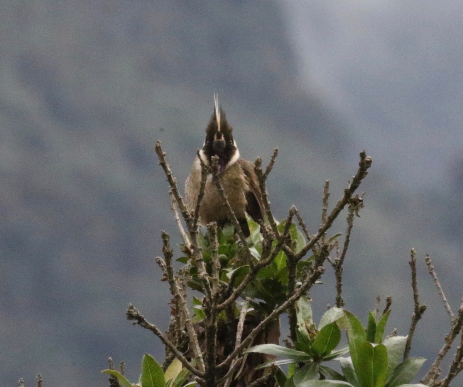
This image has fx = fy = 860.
The 3D distance between the thorny stem at x=416, y=303 and the green leaf at x=280, y=352 comes to 0.134 metres.
The real-world distance between the point at x=304, y=321 and the bare branch at x=180, y=298 is approximately 0.105 metres.
Measured in 3D, the distance from the point at x=265, y=279 to the point at x=210, y=296 is 0.100 metres.
The z-distance from the camera to the bare branch at x=180, y=298 is 0.720 metres.
In camera coordinates, the green leaf at x=280, y=352 has a depth of 0.676 metres.
